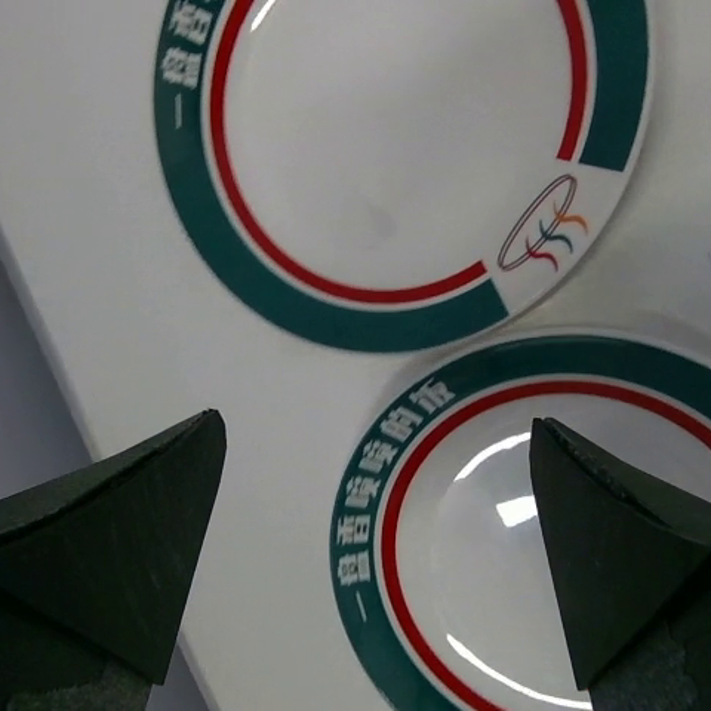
How big is the gap between the gripper tips and the plate at (388,169) in millimeters?
130 millimeters
